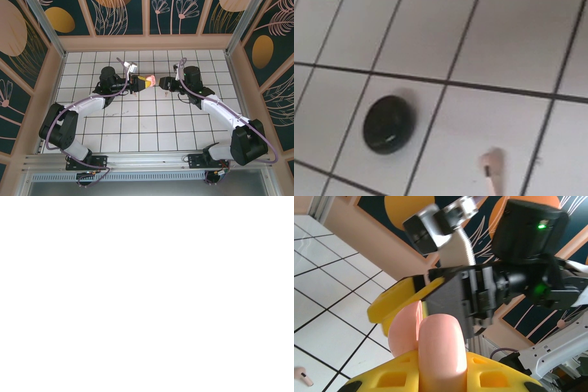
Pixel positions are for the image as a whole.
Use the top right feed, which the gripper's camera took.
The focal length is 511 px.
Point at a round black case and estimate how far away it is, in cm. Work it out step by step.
Pixel: (388, 123)
Edge pixels: (368, 145), (409, 104)
Size in the image = √((409 − 368)² + (145 − 104)²) = 58 px
True size ≈ 4.7 cm
Depth = focal length × true size / size in the image = 511 × 4.7 / 58 = 41.4 cm
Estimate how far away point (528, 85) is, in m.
0.353
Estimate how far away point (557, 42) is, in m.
0.351
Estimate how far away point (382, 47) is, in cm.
48.0
